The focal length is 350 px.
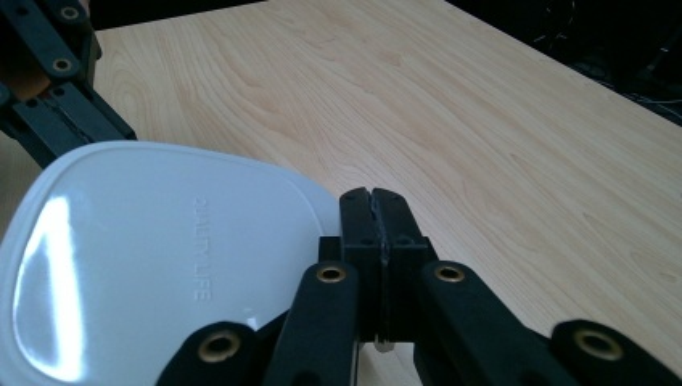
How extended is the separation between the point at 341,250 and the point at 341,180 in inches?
8.16

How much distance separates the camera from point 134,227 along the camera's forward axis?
88mm

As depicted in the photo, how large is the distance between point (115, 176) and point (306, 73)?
1.096 ft

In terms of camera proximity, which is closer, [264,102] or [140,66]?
[264,102]

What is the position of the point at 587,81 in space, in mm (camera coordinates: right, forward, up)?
(286, 401, 129)

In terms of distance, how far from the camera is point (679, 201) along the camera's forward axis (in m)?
0.282

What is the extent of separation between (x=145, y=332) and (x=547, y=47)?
2117 mm

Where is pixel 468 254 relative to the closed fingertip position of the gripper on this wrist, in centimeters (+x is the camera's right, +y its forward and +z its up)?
(8.1, 13.3, -3.7)

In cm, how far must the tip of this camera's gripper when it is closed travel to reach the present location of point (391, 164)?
19.6

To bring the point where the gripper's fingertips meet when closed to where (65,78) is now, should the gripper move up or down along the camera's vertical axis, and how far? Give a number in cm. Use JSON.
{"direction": "up", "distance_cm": 5.0}

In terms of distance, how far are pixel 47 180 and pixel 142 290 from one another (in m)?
0.035

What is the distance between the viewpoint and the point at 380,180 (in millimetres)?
290

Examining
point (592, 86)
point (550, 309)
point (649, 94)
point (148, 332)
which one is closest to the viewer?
point (148, 332)

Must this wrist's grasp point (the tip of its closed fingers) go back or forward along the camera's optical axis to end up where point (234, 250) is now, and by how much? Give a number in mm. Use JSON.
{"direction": "back", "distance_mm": 17}

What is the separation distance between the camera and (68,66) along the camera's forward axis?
13.4 centimetres

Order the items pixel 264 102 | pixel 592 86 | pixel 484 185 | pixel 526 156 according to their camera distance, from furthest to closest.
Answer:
pixel 592 86 > pixel 264 102 > pixel 526 156 > pixel 484 185

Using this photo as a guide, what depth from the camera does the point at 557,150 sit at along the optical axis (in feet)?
1.050

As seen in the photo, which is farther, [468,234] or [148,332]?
[468,234]

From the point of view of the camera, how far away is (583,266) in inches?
9.51

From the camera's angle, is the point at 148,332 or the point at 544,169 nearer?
the point at 148,332

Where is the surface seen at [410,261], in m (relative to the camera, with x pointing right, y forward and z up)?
(0.016, 0.080, -0.016)

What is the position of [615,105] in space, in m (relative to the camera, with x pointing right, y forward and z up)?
(0.293, 0.370, 0.093)

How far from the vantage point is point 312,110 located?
352 mm

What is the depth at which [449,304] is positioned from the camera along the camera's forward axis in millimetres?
61

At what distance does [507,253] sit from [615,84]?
2031 mm

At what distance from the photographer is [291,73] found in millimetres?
396

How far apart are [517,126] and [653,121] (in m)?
0.144
